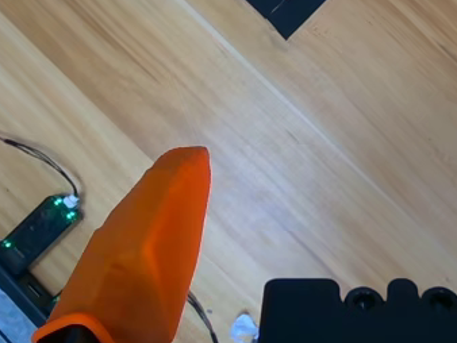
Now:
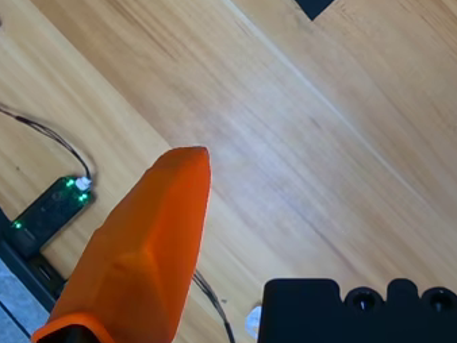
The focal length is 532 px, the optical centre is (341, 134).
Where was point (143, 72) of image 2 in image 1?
[128, 93]
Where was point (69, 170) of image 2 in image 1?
[57, 189]
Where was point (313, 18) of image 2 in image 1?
[286, 37]
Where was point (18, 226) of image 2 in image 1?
[7, 245]
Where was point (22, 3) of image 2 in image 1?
[11, 32]
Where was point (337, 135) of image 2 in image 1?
[313, 147]
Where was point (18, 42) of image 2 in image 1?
[7, 69]
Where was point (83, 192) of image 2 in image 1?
[70, 210]
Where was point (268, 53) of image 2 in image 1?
[245, 72]
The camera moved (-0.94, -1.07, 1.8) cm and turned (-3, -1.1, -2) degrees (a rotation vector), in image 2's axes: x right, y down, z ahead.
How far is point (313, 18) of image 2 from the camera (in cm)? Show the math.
Match in image 1: (286, 37)
Lens distortion: small
Without the rotation = (286, 37) rotated by (3, 1.1, 2) degrees = (300, 6)
Shift in x = 300 − 313 = -13 px
Pixels from centre = 300 − 341 = -41 px
Depth = (focal length × move right − pixels from centre × move ahead) / shift = (532 × (-0.94) − (-41) × 1.8) / (-13) = (-500.08 − (-73.8)) / (-13) = -426.28 / (-13) = 32.8 cm
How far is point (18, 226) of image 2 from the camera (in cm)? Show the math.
Match in image 1: (7, 245)
Lens distortion: too large to triangulate
Estimated depth ≈ 32.8 cm
